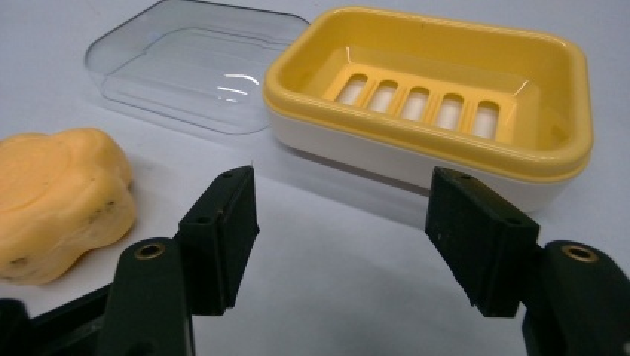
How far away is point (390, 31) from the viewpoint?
178 mm

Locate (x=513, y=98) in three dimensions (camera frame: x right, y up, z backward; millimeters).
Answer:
(101, 40, -164)

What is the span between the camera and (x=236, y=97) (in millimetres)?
195

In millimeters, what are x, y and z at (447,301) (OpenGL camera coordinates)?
(47, -44, -113)

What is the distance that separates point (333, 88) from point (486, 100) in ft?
0.262

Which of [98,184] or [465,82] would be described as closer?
[98,184]

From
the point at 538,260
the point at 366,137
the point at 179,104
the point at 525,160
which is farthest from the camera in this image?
the point at 179,104

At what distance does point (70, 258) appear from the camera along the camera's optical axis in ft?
0.401

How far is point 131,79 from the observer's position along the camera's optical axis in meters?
0.215

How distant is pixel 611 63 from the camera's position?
0.196 m

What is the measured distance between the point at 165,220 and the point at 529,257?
0.133 metres

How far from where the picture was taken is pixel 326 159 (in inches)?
6.21

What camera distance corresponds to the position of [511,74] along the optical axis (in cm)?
16.4

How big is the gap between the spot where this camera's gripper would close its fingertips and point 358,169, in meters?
0.043

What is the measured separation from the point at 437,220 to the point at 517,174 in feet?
0.132

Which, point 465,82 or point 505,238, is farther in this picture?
point 465,82

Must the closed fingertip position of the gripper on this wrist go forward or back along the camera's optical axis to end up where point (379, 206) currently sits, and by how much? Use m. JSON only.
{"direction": "forward", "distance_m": 0.027}

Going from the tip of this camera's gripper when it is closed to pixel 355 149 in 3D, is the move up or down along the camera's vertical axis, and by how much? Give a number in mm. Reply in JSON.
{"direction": "up", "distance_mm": 18}

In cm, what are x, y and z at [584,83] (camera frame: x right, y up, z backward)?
(10.9, 3.8, -12.9)

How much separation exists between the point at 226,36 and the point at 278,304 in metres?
0.206

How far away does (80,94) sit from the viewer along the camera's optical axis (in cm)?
20.8

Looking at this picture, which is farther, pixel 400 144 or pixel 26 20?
pixel 26 20

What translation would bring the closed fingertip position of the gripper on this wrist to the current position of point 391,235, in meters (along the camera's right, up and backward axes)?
(0.022, -0.017, -0.018)

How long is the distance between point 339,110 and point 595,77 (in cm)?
16.9

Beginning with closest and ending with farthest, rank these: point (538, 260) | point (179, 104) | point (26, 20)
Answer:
point (538, 260), point (179, 104), point (26, 20)

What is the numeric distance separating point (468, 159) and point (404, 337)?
2.55 inches

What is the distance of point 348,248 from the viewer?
0.128m
